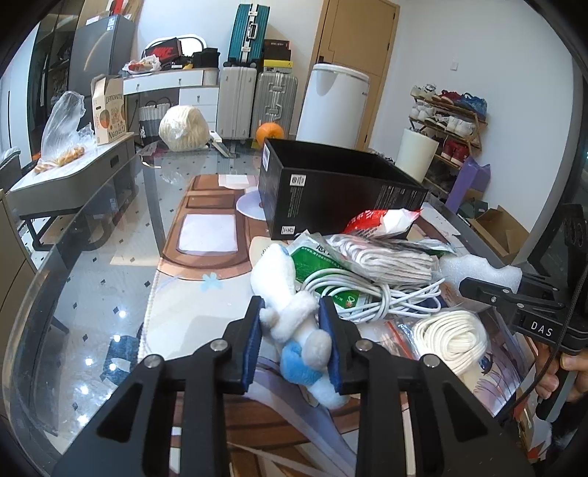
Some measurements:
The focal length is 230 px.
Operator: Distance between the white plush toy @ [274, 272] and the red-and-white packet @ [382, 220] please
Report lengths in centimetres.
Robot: 10.5 centimetres.
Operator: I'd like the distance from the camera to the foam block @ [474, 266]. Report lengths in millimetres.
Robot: 157 millimetres.
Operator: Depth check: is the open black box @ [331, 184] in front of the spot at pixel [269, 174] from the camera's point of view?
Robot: Yes.
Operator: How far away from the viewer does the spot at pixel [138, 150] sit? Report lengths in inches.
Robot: 66.5 inches.
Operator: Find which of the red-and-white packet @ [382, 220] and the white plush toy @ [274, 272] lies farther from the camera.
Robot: The red-and-white packet.
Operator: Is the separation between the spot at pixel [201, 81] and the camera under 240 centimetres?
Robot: Yes.
